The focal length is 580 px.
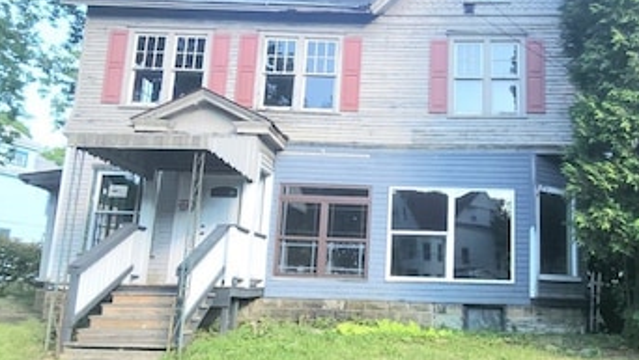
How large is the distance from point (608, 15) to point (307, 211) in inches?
262

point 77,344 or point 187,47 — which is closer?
point 77,344

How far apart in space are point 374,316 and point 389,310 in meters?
0.31

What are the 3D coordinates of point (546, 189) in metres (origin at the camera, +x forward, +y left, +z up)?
(11.00, -4.53, -0.18)

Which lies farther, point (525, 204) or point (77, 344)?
point (525, 204)

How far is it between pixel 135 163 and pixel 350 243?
4.31 meters

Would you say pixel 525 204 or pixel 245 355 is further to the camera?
pixel 525 204

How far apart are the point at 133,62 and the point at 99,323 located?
20.3 ft

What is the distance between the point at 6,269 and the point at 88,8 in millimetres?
9396

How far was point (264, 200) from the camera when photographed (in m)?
12.0

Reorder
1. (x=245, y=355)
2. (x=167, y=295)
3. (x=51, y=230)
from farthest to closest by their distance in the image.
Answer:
(x=51, y=230) > (x=167, y=295) > (x=245, y=355)

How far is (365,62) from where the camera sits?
1241 cm

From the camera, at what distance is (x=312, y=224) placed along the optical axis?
11857mm

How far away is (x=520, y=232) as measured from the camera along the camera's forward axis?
10.8 metres

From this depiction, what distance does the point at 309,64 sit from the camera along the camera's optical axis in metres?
12.7

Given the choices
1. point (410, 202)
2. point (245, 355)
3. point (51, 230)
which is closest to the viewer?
point (245, 355)

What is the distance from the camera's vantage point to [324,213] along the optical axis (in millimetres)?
11807

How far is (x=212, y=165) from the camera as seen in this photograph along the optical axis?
11532mm

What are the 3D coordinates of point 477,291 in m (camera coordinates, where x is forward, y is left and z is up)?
(10.90, -3.08, -2.18)

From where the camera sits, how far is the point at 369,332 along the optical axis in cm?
980

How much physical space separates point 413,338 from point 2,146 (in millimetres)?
13075

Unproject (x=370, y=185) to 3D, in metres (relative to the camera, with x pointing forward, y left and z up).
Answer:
(11.71, -1.07, -0.11)

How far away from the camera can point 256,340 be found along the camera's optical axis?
905cm
